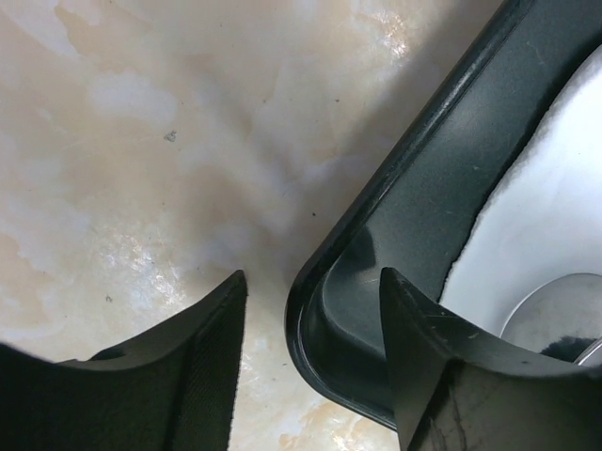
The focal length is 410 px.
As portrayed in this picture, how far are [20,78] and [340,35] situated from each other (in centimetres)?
9.9

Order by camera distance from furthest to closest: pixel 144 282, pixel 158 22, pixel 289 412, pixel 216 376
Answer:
pixel 289 412
pixel 144 282
pixel 158 22
pixel 216 376

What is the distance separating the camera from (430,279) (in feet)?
0.542

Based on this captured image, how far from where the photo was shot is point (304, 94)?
136 millimetres

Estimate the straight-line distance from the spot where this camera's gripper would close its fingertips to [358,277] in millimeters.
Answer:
21

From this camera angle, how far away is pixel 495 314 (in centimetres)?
17.2

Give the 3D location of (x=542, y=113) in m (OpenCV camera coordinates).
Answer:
(0.091, -0.042, 0.148)

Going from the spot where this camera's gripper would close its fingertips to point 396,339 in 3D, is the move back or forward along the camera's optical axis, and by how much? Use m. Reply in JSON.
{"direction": "back", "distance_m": 0.027}

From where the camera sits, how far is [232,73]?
131 mm

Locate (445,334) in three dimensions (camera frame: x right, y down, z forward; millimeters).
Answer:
(33, 25, 92)

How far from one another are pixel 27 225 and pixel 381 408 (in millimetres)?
143

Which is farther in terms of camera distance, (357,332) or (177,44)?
(357,332)

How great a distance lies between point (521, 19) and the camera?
0.446ft

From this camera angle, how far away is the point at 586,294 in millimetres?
159

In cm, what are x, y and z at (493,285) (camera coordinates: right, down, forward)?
(8.1, 2.5, 16.7)

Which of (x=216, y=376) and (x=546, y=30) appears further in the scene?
(x=546, y=30)

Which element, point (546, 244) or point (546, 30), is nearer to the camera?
point (546, 30)

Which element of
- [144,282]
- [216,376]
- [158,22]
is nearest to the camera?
[216,376]

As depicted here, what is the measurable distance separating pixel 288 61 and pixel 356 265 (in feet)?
0.257

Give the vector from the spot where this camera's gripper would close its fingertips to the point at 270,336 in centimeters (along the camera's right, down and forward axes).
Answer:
(-1.8, 2.5, 1.5)

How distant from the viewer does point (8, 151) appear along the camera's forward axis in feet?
0.425

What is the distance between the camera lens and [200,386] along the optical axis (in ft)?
0.285

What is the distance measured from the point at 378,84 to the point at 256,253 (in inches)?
2.91

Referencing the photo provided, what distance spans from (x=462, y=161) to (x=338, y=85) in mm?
55

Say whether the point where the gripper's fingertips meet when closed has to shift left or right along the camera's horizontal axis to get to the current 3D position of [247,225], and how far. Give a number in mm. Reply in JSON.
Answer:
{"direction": "left", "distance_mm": 25}

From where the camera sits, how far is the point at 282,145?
140 mm

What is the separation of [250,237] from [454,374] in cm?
9.2
